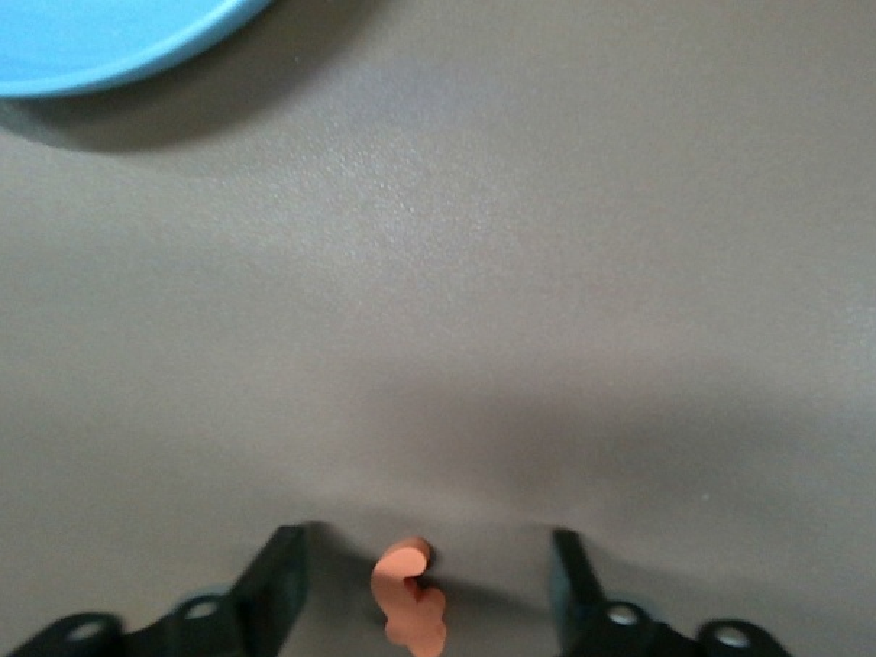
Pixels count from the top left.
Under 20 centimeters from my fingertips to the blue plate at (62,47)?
Yes
